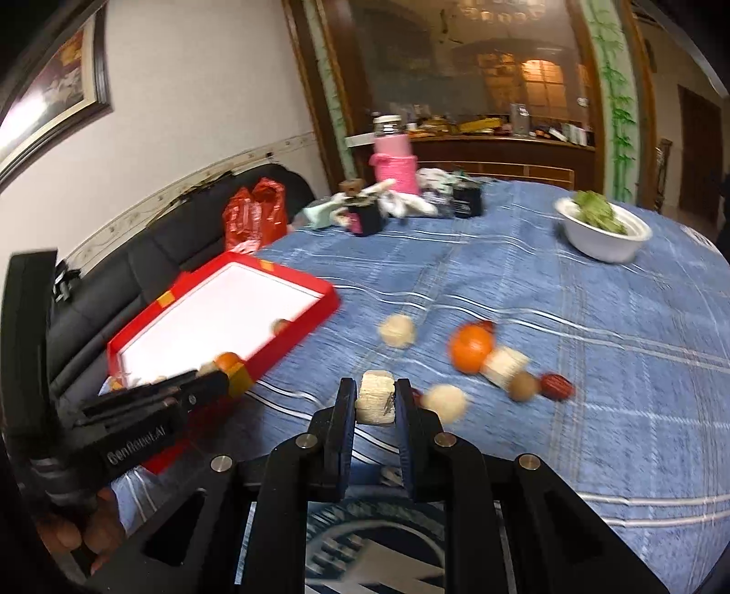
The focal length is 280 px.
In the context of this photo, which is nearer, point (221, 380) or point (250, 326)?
point (221, 380)

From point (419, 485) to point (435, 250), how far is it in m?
0.323

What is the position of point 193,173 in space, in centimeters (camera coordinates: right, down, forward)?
(-93.4, -73.2, 111.1)

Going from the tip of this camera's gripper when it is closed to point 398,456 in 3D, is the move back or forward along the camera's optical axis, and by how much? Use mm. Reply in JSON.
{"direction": "forward", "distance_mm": 32}

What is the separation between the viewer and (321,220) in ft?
1.568

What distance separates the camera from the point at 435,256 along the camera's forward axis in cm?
34.3

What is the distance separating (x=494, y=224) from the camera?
38.7cm

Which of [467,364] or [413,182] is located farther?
[413,182]

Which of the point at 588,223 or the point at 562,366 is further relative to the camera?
the point at 588,223

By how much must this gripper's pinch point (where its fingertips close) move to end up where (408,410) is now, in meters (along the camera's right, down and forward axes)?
(0.012, -0.001, -0.030)

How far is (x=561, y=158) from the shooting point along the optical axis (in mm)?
800

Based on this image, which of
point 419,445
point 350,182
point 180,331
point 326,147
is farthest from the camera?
point 326,147

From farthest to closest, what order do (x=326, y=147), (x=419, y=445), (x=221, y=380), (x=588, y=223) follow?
(x=326, y=147) → (x=588, y=223) → (x=221, y=380) → (x=419, y=445)

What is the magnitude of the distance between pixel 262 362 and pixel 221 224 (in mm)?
1167

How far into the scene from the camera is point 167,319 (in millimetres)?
346

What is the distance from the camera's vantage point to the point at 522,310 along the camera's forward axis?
238 millimetres

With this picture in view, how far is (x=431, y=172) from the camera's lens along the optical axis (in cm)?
55.9

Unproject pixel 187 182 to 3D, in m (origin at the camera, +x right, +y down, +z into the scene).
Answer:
(-0.953, -0.681, 1.097)

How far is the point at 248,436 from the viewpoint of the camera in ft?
0.620

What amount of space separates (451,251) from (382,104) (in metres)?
1.450

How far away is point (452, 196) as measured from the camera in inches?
17.11

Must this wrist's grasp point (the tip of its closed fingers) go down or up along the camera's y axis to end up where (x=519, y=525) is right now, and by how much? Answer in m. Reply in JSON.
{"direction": "down", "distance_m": 0.019}

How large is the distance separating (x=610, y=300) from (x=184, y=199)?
1569 mm

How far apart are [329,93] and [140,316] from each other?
1.668m

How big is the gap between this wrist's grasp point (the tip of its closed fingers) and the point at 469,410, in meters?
0.085

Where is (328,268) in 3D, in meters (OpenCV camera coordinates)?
(-0.059, -0.061, 0.370)

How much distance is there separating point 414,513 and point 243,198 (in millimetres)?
1054
